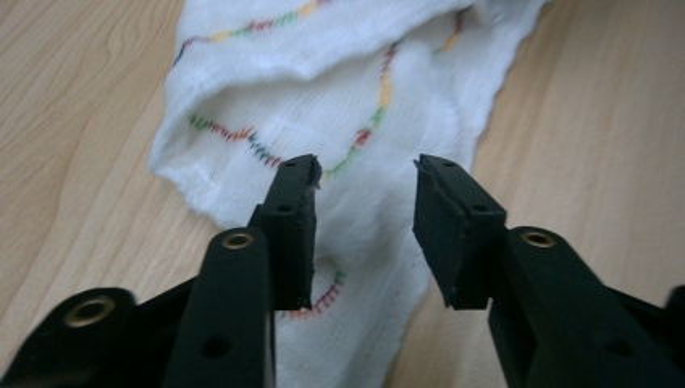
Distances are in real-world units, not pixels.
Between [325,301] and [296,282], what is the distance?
43mm

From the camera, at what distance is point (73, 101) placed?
6.29 inches

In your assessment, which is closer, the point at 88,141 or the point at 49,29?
the point at 88,141

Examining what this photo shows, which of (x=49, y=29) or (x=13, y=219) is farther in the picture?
(x=49, y=29)

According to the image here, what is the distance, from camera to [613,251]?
0.402ft

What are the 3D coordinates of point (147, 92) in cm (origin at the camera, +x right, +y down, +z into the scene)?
(-8.9, -4.6, 16.0)

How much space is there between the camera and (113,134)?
0.151 meters

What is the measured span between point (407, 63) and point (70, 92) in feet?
0.507

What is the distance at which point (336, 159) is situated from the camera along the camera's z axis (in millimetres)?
129

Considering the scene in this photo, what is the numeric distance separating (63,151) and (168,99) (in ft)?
0.193

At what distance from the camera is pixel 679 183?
0.431ft

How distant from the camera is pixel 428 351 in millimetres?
113

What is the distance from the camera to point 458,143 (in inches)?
5.47

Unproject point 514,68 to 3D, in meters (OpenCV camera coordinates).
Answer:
(0.077, -0.056, 0.156)

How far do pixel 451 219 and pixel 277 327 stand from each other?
71 millimetres

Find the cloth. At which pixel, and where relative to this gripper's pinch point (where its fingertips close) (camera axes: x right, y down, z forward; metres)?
(340,105), offset (-0.006, -0.029, 0.028)

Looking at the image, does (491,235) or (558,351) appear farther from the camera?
(491,235)

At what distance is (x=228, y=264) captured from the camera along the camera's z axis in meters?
0.067
